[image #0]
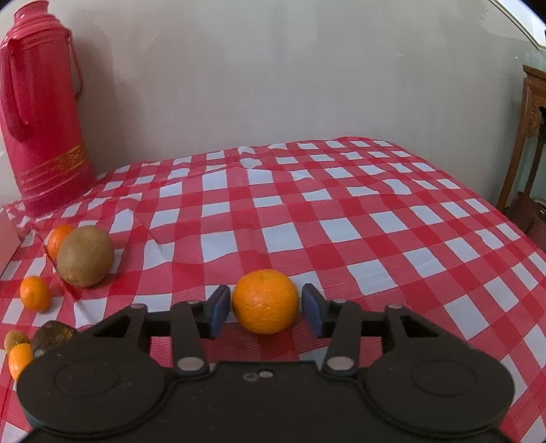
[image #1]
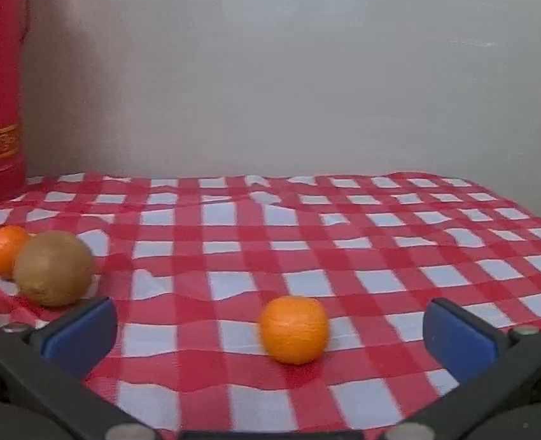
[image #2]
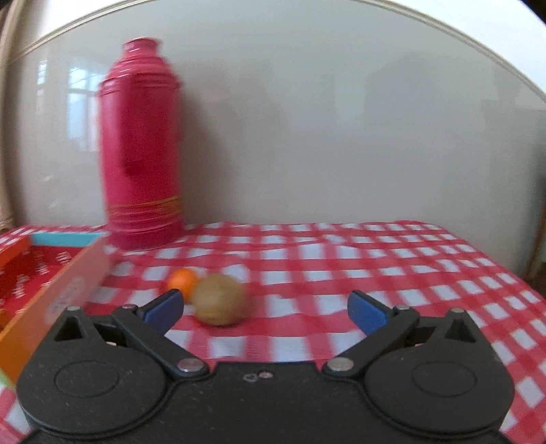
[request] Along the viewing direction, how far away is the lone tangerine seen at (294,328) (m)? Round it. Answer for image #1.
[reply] 0.23 metres
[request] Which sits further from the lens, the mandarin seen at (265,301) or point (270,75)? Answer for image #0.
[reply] point (270,75)
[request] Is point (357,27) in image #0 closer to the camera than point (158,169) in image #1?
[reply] yes
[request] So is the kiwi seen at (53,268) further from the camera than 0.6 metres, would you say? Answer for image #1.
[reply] no
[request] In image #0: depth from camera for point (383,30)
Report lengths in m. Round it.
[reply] 0.34 metres
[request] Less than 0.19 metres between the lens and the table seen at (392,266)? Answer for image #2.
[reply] no
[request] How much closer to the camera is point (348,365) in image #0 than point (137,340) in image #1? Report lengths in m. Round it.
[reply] 0.20 metres
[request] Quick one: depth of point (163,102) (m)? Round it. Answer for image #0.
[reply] 0.37 metres
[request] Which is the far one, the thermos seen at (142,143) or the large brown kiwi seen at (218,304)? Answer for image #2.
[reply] the thermos
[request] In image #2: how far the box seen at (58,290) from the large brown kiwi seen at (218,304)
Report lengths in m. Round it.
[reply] 0.17 metres
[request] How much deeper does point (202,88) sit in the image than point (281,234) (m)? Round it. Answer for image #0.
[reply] 0.15 metres
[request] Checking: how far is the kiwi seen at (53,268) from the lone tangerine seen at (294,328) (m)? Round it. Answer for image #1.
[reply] 0.15 metres
